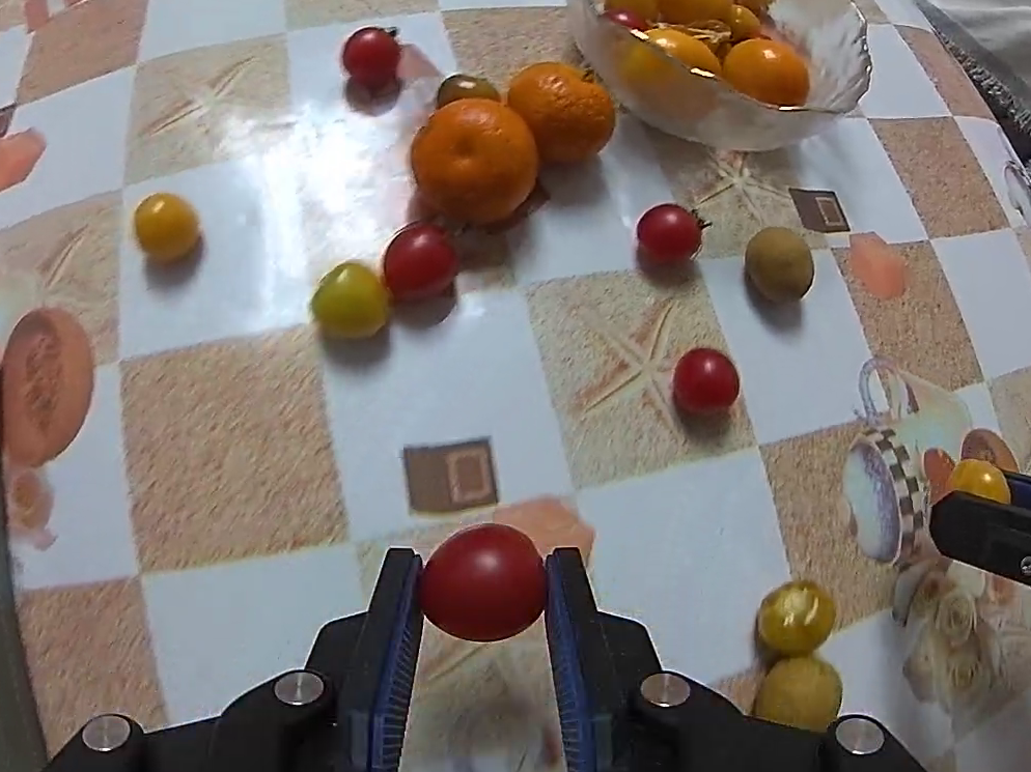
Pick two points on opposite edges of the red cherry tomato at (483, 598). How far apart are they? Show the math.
Physical span ~ 2.1 cm
Edges: (483, 524), (483, 640)
Apparent span = 640 - 524 = 116 px
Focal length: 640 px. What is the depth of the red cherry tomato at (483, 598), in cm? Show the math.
Distance = focal length * physical span / apparent span = 640 * 2.1 / 116 = 11.6 cm
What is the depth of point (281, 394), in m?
0.178
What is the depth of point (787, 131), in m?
0.185
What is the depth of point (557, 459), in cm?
18.1
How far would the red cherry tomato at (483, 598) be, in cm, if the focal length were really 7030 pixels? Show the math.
Distance = focal length * physical span / apparent span = 7030 * 2.1 / 116 = 127.3 cm
